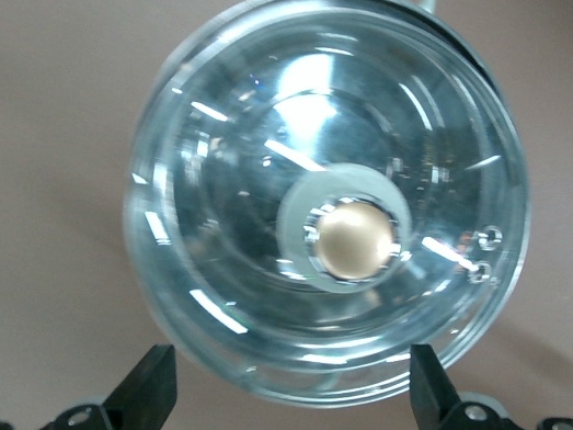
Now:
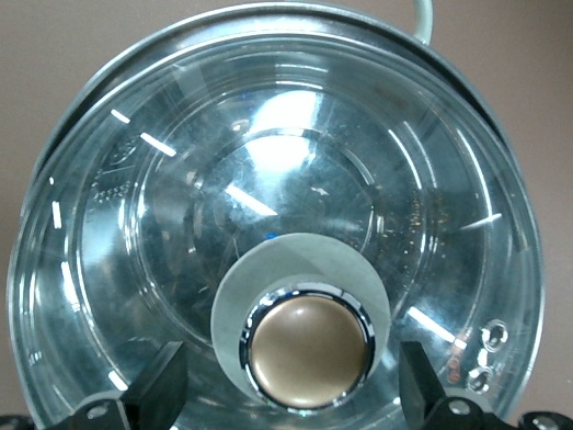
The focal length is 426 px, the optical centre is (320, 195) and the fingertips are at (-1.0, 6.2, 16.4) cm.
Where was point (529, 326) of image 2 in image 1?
[519, 232]
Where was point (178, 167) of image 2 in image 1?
[230, 129]
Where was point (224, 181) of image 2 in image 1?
[268, 136]
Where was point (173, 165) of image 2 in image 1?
[226, 128]
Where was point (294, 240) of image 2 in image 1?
[336, 168]
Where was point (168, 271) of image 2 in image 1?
[227, 212]
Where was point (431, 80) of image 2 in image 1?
[434, 41]
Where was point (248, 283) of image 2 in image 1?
[305, 200]
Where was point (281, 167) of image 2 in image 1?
[314, 122]
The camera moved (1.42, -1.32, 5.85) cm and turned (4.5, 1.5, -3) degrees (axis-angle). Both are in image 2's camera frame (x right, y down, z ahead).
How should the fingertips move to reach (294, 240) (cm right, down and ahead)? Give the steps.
Same point in image 1: (336, 168)
Lens distortion: small
With the camera's turn undone = (336, 168) rotated by (-4.5, -1.5, 3) degrees = (325, 202)
Disparity in y = 202 - 240 = -38 px
Pixels from centre = 202 - 195 = 7 px
Depth = (focal length · move down - pixels from centre · move ahead) / disparity = (426 · (-1.32) - 7 · 5.85) / (-38) = (-562.32 - 40.95) / (-38) = -603.27 / (-38) = 15.9 cm
Right of the camera = (x - centre x) · depth / focal length = (294 - 320) · 15.9 / 426 = -1.0 cm
Down from the camera = (y - centre y) · depth / focal length = (240 - 195) · 15.9 / 426 = 1.7 cm
Offset = (right, down, depth) - fingertips = (-1.0, 1.7, 15.9) - (-1.0, 6.2, 16.4) = (0.0, -4.5, -0.5) cm
Would the fingertips close on that exact spot? no
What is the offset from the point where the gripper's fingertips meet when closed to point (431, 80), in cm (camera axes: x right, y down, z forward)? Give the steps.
Same point in image 1: (434, 41)
Lens distortion: small
With the camera's turn undone = (434, 41) rotated by (-4.5, -1.5, 3) degrees = (426, 84)
Disparity in x = 426 - 431 = -5 px, too small to triangulate
Estimated depth ≈ 16.7 cm
Right of the camera = (x - centre x) · depth / focal length = (431 - 320) · 16.7 / 426 = 4.4 cm
Down from the camera = (y - centre y) · depth / focal length = (80 - 195) · 16.7 / 426 = -4.5 cm
Offset = (right, down, depth) - fingertips = (4.4, -4.5, 16.7) - (-1.0, 6.2, 16.4) = (5.4, -10.7, 0.3) cm
Would the fingertips close on that exact spot? no
